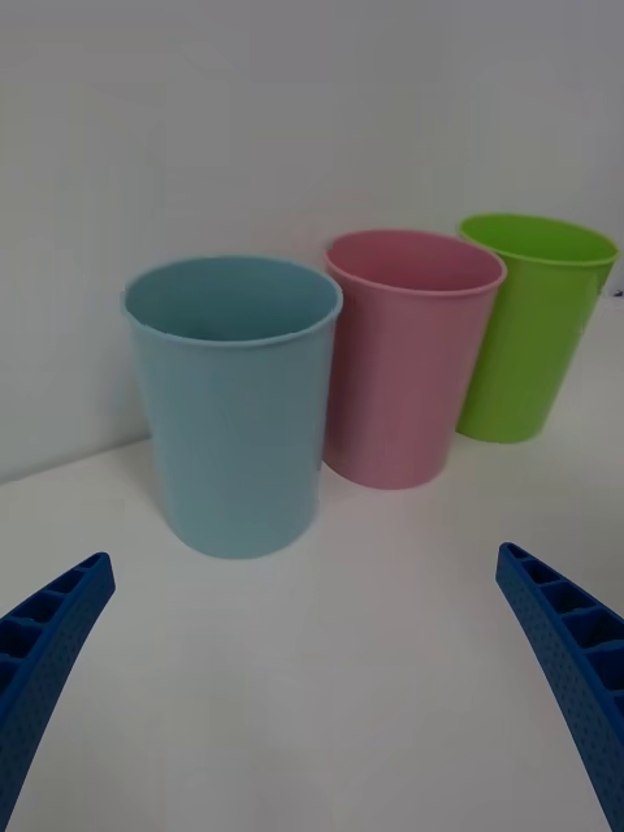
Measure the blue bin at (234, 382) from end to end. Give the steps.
Actual span ~ 26.1 cm
Opposite edges: (201, 550), (238, 256)
Span in pixels = sqrt((238 - 201)**2 + (550 - 256)**2) = 296 px
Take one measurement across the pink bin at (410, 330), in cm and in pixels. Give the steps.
Actual span ~ 26.1 cm
Opposite edges: (414, 485), (416, 232)
Span in pixels = sqrt((416 - 414)**2 + (485 - 232)**2) = 253 px
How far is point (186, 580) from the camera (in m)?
0.435
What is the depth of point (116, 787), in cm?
31.1
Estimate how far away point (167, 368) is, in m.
0.337
